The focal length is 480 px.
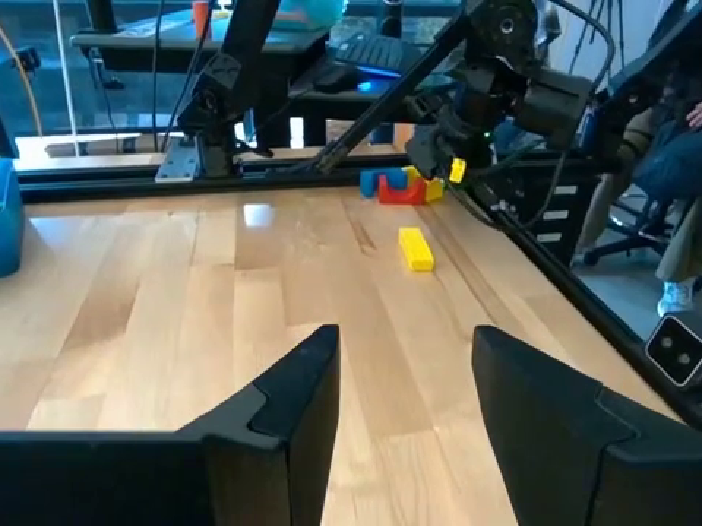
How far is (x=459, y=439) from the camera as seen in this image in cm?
32.9

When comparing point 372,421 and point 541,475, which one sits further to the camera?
point 372,421

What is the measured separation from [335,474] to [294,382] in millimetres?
258

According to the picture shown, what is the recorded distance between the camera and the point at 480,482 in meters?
0.301

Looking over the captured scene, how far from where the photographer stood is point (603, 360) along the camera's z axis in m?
0.402

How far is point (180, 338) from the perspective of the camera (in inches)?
16.14

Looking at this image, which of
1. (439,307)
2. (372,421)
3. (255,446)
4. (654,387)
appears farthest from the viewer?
(439,307)

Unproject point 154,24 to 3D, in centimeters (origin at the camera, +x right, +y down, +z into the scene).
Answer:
(-42.9, -52.1, 103.1)

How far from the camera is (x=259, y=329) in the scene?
0.422 metres

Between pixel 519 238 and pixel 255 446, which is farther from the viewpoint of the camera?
pixel 519 238

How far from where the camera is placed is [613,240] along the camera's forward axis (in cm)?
213.1

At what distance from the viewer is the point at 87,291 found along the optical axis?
464mm

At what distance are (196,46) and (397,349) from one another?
2.646 feet

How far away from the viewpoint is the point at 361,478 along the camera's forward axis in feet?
0.991

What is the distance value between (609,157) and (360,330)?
57.6 cm

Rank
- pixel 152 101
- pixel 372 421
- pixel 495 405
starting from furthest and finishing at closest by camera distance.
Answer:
pixel 152 101 → pixel 372 421 → pixel 495 405

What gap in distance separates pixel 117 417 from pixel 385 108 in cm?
50.8

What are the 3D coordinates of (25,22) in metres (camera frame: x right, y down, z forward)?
(-1.901, -1.406, 2.758)

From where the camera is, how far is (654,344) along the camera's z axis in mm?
377

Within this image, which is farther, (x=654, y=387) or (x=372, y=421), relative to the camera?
(x=654, y=387)

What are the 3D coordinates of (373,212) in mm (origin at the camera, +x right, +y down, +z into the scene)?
(30, -66, 626)

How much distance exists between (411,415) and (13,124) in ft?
8.094

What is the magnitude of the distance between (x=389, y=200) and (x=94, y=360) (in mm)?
409
